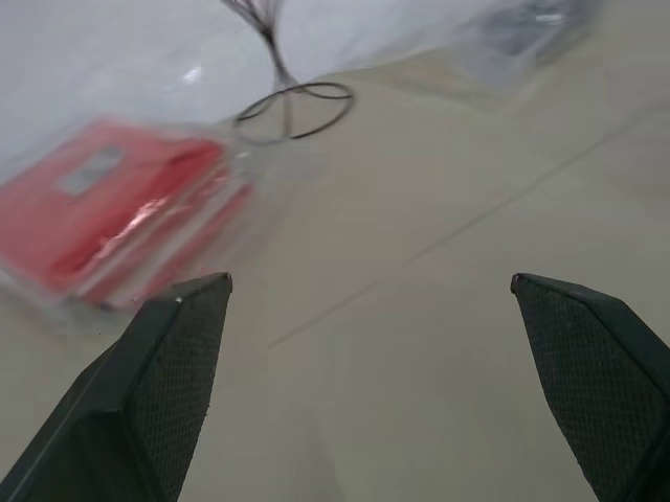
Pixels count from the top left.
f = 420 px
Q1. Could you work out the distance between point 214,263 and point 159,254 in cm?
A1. Looks like 4.2 centimetres.

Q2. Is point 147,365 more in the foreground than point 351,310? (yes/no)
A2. yes

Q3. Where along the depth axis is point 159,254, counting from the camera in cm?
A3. The depth is 32.5 centimetres.

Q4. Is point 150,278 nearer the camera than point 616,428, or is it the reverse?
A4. Going with point 616,428.

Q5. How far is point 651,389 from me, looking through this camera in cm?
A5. Approximately 5.9 centimetres.

